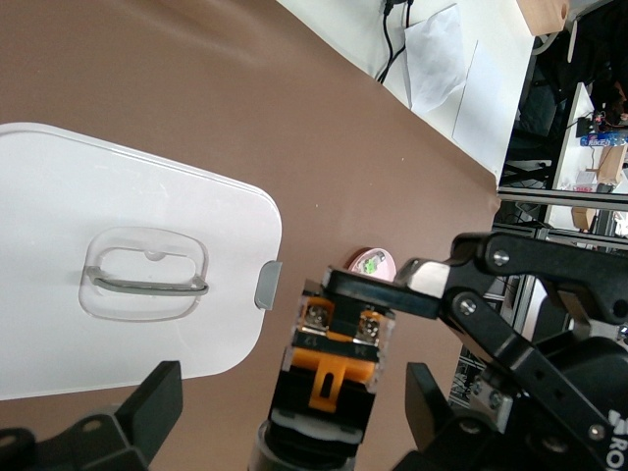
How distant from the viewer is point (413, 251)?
3.361ft

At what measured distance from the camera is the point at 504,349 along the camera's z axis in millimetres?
88

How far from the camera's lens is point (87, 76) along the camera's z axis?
1.488ft

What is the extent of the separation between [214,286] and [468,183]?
3.195 feet

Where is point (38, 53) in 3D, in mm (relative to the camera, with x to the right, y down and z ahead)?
(-309, -207, 419)

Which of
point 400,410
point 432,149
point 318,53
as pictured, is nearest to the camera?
point 318,53

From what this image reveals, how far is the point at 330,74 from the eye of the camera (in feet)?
2.346

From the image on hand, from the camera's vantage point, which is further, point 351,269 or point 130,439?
point 351,269

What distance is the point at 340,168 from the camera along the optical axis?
0.777m

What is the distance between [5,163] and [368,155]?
65.6 cm

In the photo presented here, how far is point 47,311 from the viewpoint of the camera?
334 millimetres

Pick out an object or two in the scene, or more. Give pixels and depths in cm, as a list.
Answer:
- switch [334, 368]: 8.9 cm

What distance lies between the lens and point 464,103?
1.092 meters

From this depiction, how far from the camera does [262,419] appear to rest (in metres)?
0.742

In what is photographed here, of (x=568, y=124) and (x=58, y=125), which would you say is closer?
(x=58, y=125)

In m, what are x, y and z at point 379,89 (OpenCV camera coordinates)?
(0.134, -0.324, 0.819)

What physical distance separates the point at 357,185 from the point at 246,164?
0.284 meters

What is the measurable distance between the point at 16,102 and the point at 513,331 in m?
0.525
